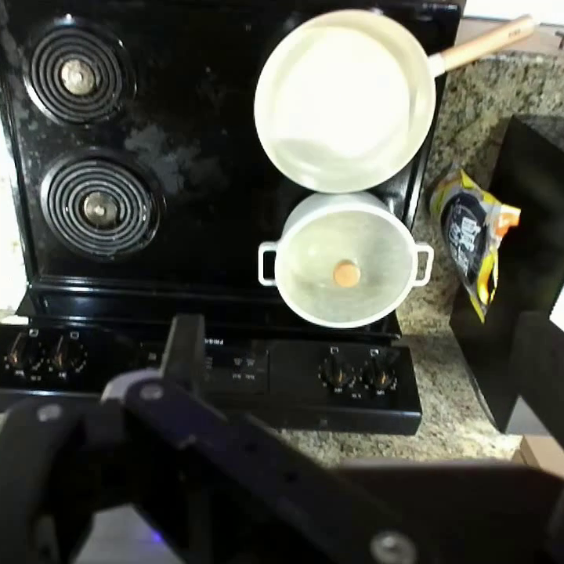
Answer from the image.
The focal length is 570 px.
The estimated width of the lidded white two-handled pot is 24 centimetres.
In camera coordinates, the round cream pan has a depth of 97 centimetres.
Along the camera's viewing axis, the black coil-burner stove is 112 centimetres out.
